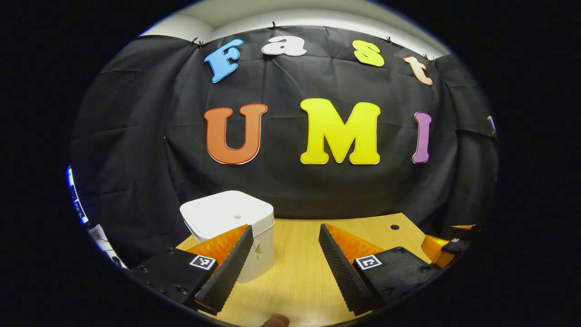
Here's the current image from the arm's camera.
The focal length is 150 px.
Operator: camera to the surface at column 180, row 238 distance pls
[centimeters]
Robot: Approx. 61.6 cm
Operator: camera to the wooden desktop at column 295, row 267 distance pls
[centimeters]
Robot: Approx. 38.6 cm
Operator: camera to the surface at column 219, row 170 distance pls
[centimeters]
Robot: Approx. 60.5 cm
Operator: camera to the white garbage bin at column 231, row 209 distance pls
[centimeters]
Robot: Approx. 31.2 cm
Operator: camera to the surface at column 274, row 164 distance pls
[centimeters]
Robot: Approx. 58.3 cm
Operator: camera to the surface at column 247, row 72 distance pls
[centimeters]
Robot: Approx. 54.4 cm
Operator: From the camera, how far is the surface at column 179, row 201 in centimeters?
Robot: Approx. 64.3 cm
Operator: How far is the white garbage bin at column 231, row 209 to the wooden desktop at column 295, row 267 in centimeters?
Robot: Approx. 32.8 cm
